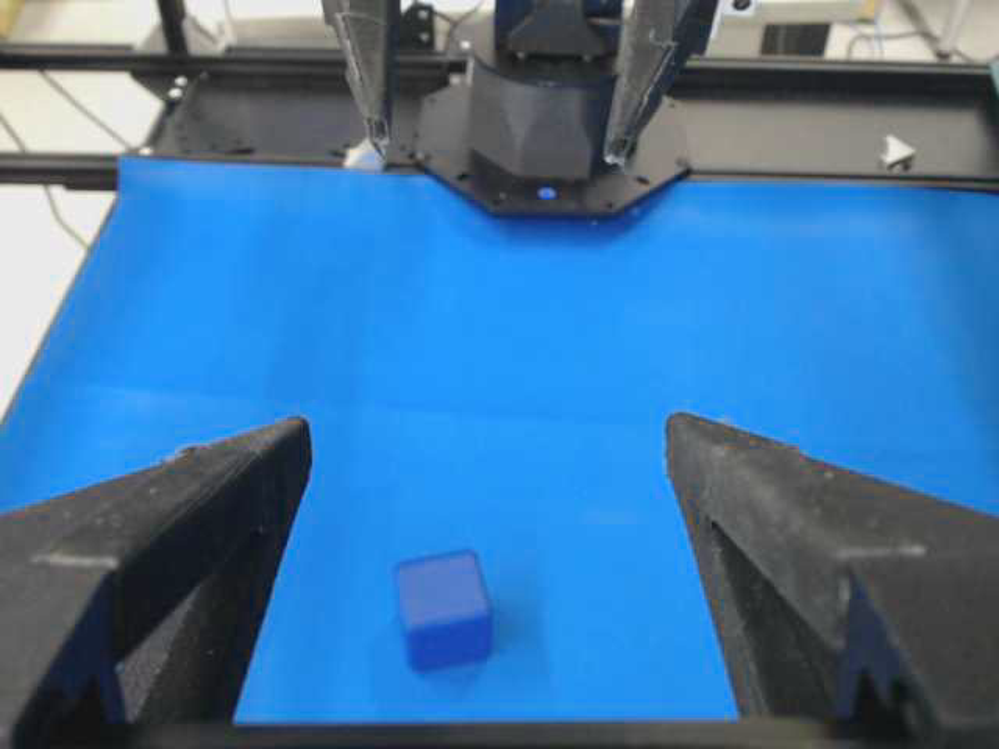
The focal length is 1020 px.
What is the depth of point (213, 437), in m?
0.572
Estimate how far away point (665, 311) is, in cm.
64.6
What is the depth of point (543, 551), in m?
0.529
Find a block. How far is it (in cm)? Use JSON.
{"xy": [444, 610], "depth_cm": 45.6}
